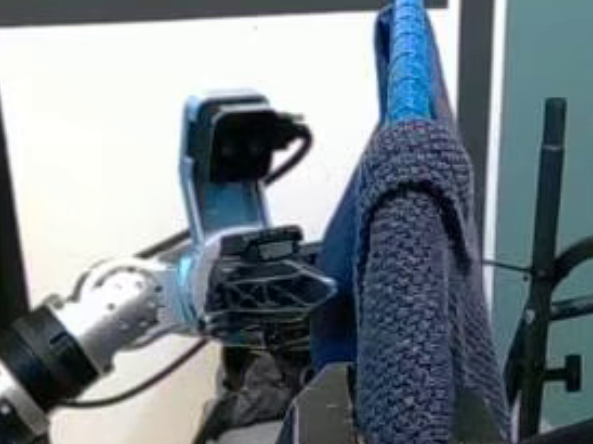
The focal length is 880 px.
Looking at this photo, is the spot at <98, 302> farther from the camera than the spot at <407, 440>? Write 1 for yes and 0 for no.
1
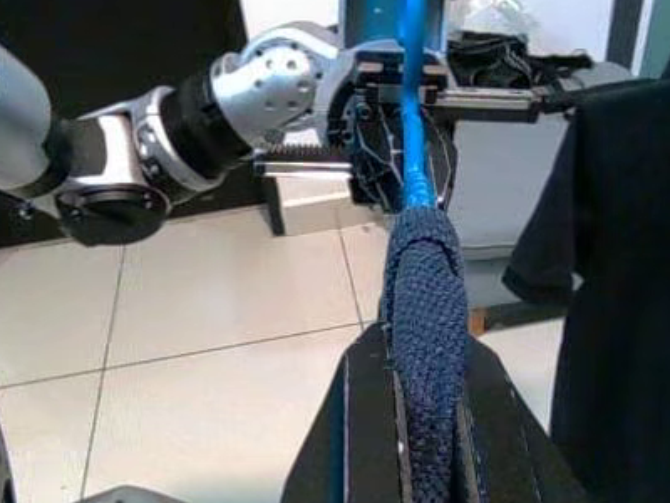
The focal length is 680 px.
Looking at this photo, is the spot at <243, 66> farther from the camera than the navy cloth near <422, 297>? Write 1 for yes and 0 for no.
1
